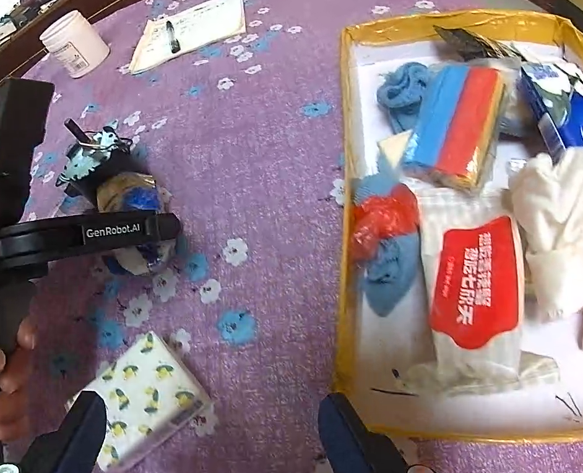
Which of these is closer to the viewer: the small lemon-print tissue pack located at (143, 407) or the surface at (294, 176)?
the small lemon-print tissue pack located at (143, 407)
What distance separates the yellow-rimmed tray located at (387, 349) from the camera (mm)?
186 millimetres
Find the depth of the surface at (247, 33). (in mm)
439 millimetres
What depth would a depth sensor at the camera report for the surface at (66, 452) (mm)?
67 millimetres
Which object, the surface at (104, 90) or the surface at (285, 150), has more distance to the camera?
the surface at (104, 90)
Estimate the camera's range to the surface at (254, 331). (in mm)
214 millimetres
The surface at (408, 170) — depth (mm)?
213 millimetres
